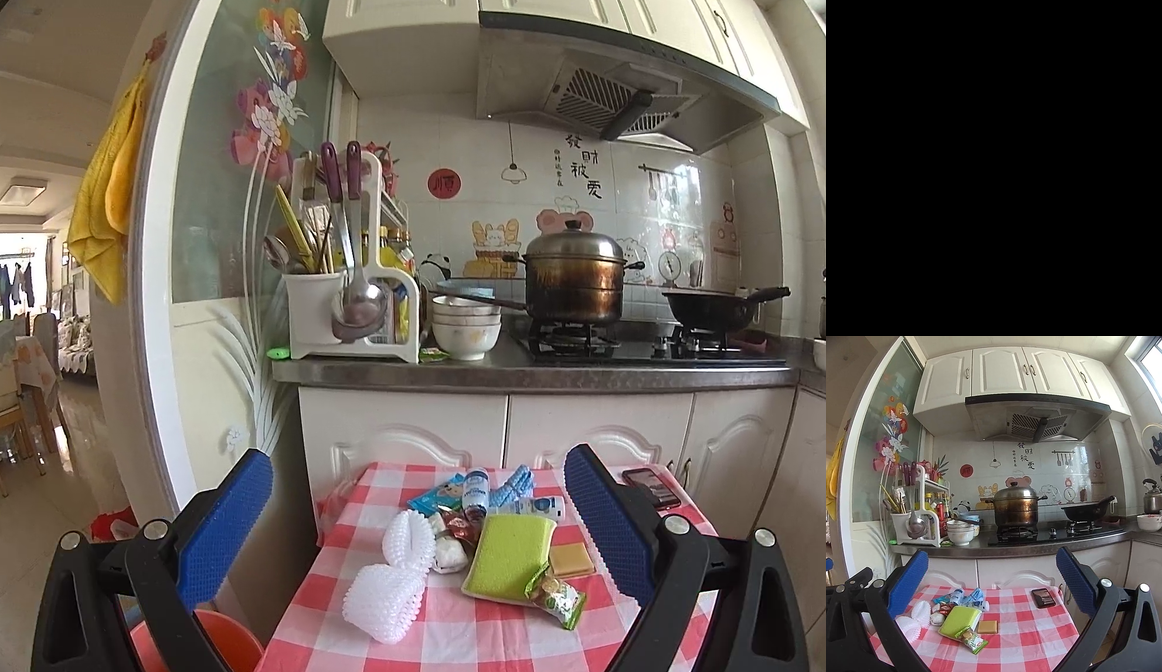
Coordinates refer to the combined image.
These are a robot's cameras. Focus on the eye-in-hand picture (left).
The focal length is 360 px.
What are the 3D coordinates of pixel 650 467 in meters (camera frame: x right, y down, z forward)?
(0.464, 0.254, 0.558)

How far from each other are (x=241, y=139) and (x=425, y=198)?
660 mm

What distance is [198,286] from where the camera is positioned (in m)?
0.508

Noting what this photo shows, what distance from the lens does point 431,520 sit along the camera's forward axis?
445mm

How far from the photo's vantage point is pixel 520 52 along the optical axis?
25.19 inches

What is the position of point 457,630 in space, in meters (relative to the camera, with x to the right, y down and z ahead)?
(0.045, 0.309, 0.285)

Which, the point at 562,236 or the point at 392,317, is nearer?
the point at 392,317

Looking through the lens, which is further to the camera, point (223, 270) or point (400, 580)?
point (223, 270)

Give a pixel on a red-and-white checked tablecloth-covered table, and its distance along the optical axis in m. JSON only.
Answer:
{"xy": [478, 655], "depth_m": 0.249}

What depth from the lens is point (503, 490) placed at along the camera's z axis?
501 millimetres

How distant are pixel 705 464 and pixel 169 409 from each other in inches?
40.38

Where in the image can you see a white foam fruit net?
(386, 599)

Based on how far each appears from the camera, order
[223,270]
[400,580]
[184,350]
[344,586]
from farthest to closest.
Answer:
[223,270]
[184,350]
[344,586]
[400,580]

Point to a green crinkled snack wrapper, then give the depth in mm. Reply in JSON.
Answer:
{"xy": [558, 593], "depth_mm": 292}

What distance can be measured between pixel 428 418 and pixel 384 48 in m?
0.958

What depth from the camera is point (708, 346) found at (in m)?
0.716

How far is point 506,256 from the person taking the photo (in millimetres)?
982

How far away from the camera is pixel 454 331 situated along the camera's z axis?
24.78 inches

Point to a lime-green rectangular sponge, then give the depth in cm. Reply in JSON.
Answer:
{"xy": [509, 558], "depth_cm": 35.4}

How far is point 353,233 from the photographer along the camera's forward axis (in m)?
0.562

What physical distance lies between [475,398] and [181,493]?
511 millimetres
